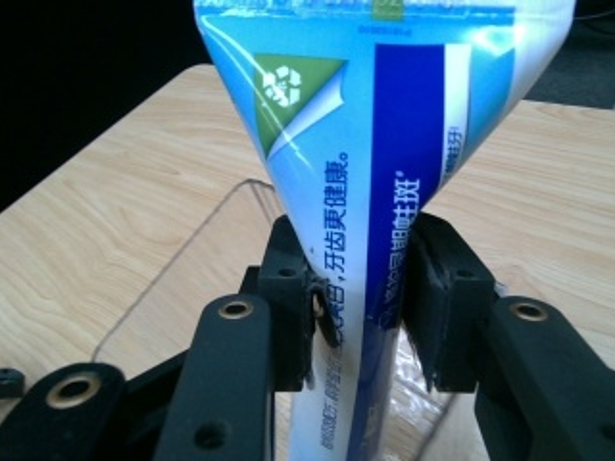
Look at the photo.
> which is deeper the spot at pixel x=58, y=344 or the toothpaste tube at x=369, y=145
spot at pixel x=58, y=344
